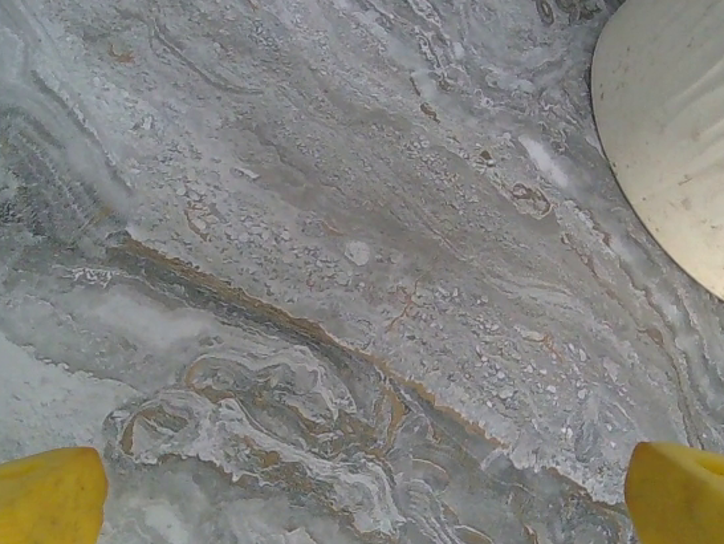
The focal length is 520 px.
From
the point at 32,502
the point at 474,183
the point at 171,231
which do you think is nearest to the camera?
the point at 32,502

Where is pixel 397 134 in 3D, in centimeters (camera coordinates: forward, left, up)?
(23.4, -1.6, 6.1)

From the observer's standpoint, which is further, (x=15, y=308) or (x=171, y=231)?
(x=171, y=231)

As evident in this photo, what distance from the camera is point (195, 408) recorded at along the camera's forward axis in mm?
171

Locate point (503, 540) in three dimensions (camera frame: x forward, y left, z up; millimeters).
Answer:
(190, -52, -99)

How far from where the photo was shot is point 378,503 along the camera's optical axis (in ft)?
0.591

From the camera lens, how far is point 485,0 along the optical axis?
28.2 centimetres

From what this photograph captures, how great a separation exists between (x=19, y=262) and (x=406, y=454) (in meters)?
0.148

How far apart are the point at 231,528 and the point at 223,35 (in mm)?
192

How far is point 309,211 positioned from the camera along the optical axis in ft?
0.680

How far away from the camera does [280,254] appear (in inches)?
7.78

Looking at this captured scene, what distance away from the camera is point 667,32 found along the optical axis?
0.235 m

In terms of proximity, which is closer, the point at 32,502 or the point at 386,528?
the point at 32,502

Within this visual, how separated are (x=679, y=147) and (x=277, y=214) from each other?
17.7 centimetres

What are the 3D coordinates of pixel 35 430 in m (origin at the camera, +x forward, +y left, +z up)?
(0.154, 0.099, -0.048)

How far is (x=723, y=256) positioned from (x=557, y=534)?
0.485 feet

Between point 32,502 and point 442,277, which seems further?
point 442,277

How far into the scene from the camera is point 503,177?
24.6cm

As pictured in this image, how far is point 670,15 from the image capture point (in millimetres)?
236

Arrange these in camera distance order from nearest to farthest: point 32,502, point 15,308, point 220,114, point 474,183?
point 32,502 < point 15,308 < point 220,114 < point 474,183

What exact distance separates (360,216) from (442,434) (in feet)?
0.300

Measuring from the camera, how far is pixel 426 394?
7.83 inches

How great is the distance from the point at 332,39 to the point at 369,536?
20.8cm
